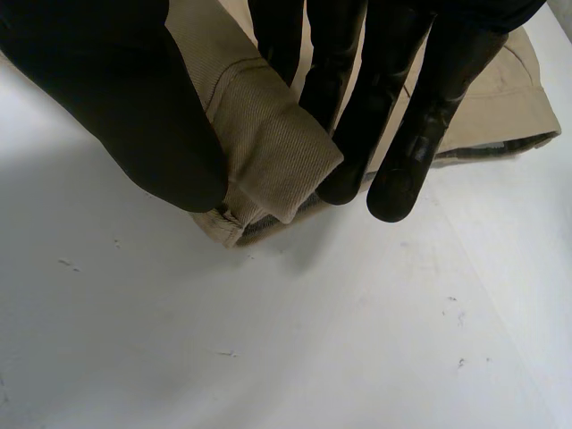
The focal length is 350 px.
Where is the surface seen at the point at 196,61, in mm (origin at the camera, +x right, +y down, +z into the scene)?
(-25, -44, 102)

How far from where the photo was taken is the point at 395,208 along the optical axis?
0.382 feet

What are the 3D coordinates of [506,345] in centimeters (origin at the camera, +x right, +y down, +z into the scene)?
(13.8, 8.3, 21.6)

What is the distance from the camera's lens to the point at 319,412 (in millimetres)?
141

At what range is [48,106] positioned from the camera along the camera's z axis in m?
0.13

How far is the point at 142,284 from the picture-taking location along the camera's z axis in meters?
0.12

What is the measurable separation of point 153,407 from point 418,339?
0.428 ft

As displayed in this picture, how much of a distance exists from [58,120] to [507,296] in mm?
270

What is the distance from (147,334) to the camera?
12.1 cm

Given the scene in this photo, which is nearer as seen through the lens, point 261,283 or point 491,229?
point 261,283

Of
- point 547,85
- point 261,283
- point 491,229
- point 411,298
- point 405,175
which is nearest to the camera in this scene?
point 405,175

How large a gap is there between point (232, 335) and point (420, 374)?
0.334 feet

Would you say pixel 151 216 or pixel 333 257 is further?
pixel 333 257

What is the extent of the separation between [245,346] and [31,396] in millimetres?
68

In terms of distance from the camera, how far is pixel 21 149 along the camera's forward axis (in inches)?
4.68

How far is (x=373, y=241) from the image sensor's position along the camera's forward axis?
0.613 feet

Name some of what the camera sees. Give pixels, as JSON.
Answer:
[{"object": "tan hem", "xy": [267, 142]}]

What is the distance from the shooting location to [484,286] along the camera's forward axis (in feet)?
0.73
